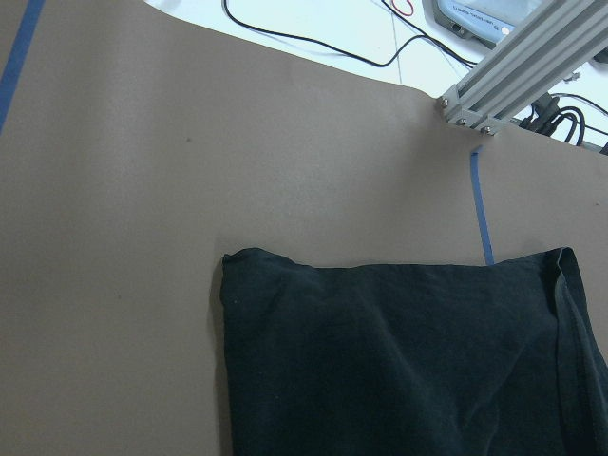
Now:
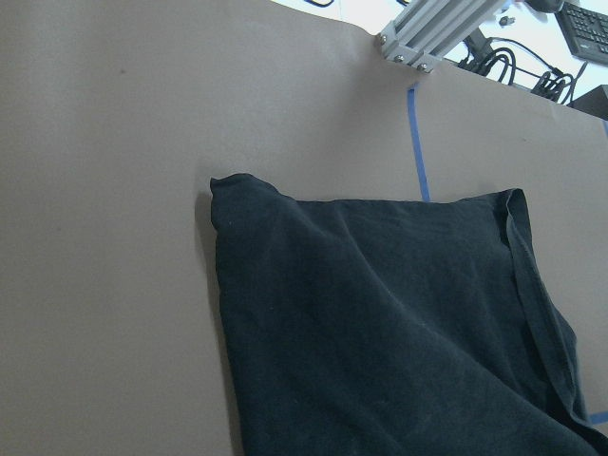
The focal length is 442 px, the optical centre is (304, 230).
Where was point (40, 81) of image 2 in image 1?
[112, 150]
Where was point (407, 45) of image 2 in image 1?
[470, 109]
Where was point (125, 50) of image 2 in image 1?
[193, 120]
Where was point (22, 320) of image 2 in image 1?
[76, 392]
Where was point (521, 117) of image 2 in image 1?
[592, 179]
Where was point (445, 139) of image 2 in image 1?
[510, 203]
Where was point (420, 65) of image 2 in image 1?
[484, 128]
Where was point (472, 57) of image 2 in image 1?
[536, 115]
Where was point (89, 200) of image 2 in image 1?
[150, 268]
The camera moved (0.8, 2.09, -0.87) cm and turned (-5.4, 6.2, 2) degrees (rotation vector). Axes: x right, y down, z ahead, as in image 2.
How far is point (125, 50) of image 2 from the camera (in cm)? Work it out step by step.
Same point in image 1: (193, 120)
Lens distortion: small
Without the rotation = (193, 120) rotated by (5.4, -6.2, -2) degrees = (132, 75)
Shift in y = 75 - 50 = 25 px
Pixels from centre = 75 - 230 = -155 px
Depth = (focal length * move down - pixels from centre * move ahead) / shift = (442 * 2.09 - (-155) * (-0.87)) / 25 = (923.78 - 134.85) / 25 = 788.93 / 25 = 31.6 cm
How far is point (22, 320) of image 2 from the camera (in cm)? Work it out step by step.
Same point in image 1: (76, 392)
Lens distortion: small
Without the rotation = (76, 392) rotated by (5.4, -6.2, -2) degrees = (26, 364)
Shift in y = 364 - 320 = 44 px
Pixels from centre = 364 - 230 = 134 px
Depth = (focal length * move down - pixels from centre * move ahead) / shift = (442 * 2.09 - 134 * (-0.87)) / 44 = (923.78 - (-116.58)) / 44 = 1040.36 / 44 = 23.6 cm
